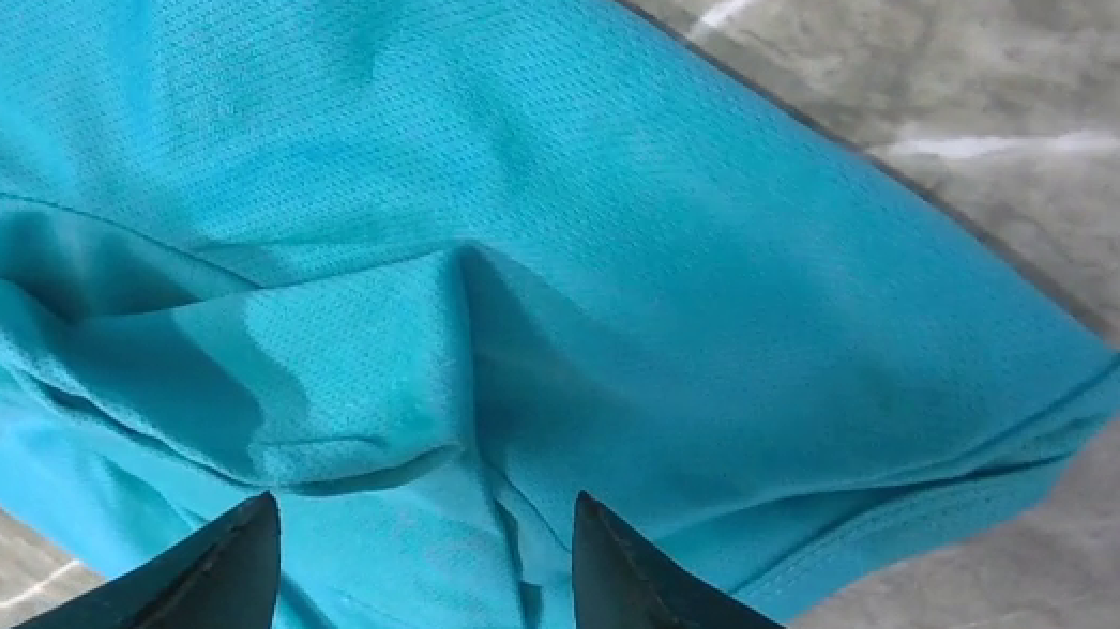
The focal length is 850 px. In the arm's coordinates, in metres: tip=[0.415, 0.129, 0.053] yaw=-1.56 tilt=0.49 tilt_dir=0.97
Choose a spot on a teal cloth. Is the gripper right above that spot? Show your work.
Teal cloth: at (161, 212)
Where the gripper would land: (467, 452)
Offset right in the picture ≈ -0.073 m
Offset up in the picture ≈ 0.035 m
Picture right, in the arm's axes = (cos(yaw), sin(yaw)) = (cos(-1.56), sin(-1.56)) = (0.011, -1.000)
Picture up, in the arm's axes = (-sin(yaw), cos(yaw)) = (1.000, 0.011)
Move = offset right × picture right + offset up × picture up = -0.073 × (0.011, -1.000) + 0.035 × (1.000, 0.011) = (0.034, 0.073) m
Target = tip + move = (0.415, 0.129) + (0.034, 0.073) = (0.449, 0.202) m
Distance to move = √(0.034² + 0.073²) = 0.081 m
Lined up (within 0.02 m)? 0.081 ≥ 0.02, so no
